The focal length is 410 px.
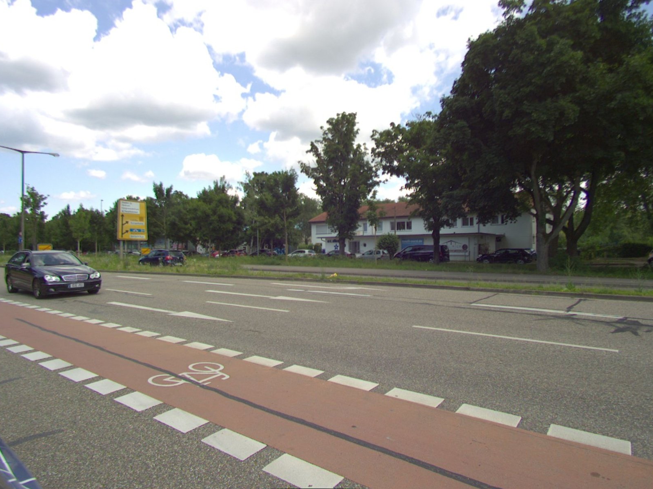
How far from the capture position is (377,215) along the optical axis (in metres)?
29.0

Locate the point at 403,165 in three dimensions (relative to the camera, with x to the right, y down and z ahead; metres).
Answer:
(5.54, -5.49, 29.31)

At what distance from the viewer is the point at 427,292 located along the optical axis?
12475 millimetres

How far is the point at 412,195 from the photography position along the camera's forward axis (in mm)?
32469

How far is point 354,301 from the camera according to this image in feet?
35.1

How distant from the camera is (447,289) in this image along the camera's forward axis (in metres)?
13.2

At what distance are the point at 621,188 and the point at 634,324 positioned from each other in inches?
1370

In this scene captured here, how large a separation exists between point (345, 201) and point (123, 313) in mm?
29998

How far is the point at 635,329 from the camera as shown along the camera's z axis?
6.90 metres

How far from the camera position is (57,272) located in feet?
41.3

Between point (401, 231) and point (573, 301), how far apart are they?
2000 inches

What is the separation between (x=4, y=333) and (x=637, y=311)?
12.3 meters

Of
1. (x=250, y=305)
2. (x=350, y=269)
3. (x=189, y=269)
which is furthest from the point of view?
(x=350, y=269)

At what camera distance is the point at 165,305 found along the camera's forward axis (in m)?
10.5

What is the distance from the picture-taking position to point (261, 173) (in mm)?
79524

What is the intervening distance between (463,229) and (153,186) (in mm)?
39433

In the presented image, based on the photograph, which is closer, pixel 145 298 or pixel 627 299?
pixel 627 299

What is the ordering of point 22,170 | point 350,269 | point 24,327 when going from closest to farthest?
point 24,327 < point 350,269 < point 22,170

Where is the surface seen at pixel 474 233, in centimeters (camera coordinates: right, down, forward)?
(1936, -146, 5373)

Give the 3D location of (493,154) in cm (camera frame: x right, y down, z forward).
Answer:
(808, -425, 1993)

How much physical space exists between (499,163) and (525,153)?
3221 millimetres

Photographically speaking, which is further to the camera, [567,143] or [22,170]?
[22,170]

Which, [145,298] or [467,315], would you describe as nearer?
[467,315]
